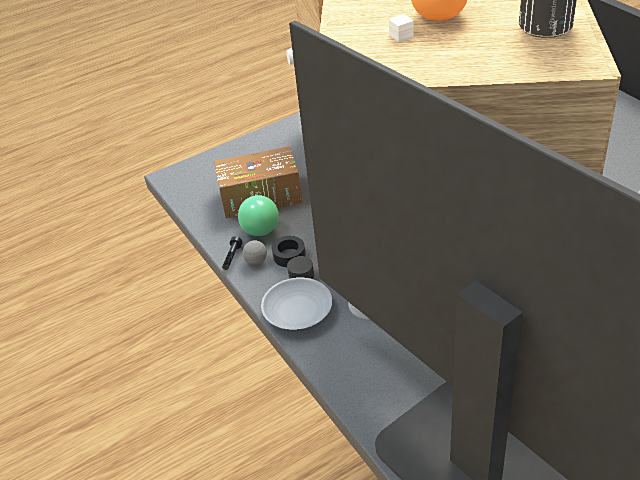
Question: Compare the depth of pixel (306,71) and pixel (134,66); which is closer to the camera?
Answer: Pixel (306,71).

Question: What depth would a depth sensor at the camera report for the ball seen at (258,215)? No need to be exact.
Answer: 119 cm.

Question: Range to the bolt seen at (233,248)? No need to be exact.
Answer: 119 cm.

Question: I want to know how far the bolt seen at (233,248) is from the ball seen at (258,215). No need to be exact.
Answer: 6 cm.

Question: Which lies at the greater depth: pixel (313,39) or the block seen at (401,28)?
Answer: The block seen at (401,28).

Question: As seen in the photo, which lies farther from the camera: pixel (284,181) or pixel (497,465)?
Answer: Pixel (284,181).

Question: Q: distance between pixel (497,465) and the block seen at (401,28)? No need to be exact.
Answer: 53 cm.

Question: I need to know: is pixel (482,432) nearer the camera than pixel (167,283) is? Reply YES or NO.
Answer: YES.

